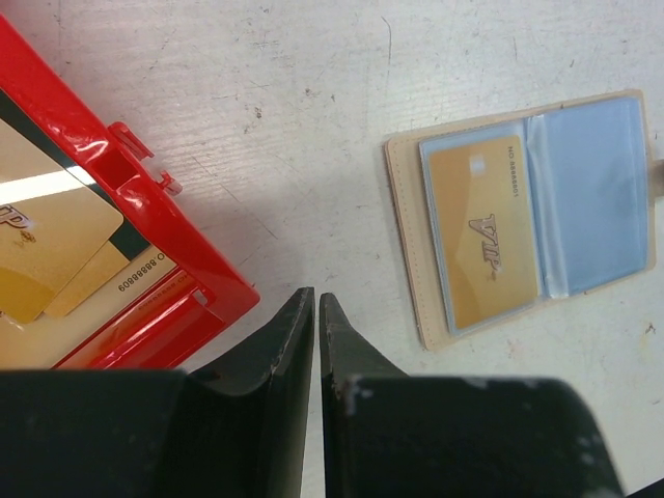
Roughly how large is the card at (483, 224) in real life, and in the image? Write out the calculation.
Physical span ≈ 8.5 cm
Endpoints: (470, 144), (498, 315)
Apparent span = √((498 − 470)² + (315 − 144)²) = 173 px
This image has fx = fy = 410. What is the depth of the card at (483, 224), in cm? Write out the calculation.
Distance from the camera = focal length × physical span ÷ apparent span = 410 × 8.5 ÷ 173 = 20.1 cm
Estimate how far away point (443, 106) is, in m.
0.194
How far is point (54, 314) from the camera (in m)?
0.153
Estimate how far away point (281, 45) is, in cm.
17.1
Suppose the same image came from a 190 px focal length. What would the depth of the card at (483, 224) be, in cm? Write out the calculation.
Distance from the camera = focal length × physical span ÷ apparent span = 190 × 8.5 ÷ 173 = 9.3 cm
